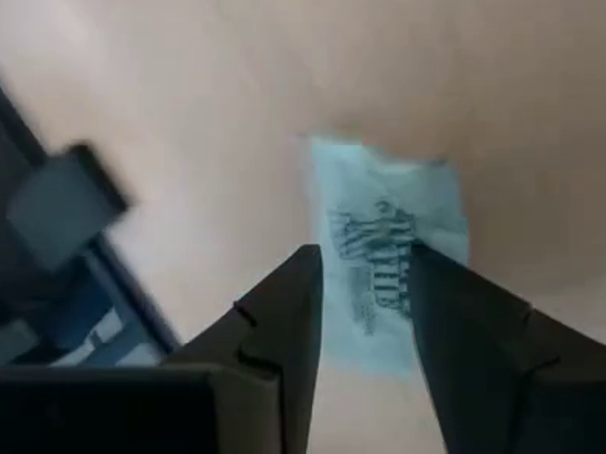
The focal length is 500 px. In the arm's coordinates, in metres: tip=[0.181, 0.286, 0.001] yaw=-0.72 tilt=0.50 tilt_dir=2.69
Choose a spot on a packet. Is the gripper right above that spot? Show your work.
Packet: pixel (382, 207)
Going straight down, the gripper lands at: (372, 251)
Error right in the image: about 0.001 m
Error up in the image: about 0.011 m
Image right, in the arm's axes = (cos(yaw), sin(yaw)) = (cos(-0.72), sin(-0.72)) = (0.752, -0.659)
Image up, in the arm's axes = (-sin(yaw), cos(yaw)) = (0.659, 0.752)
Move = error right * image right + error up * image up = 0.001 * (0.752, -0.659) + 0.011 * (0.659, 0.752) = (0.008, 0.008) m
Goal = tip + move = (0.181, 0.286) + (0.008, 0.008) = (0.189, 0.294) m
Length of the move = sqrt(0.008^2 + 0.008^2) = 0.011 m
Lined up (within 0.02 m)? 0.011 < 0.02, so yes
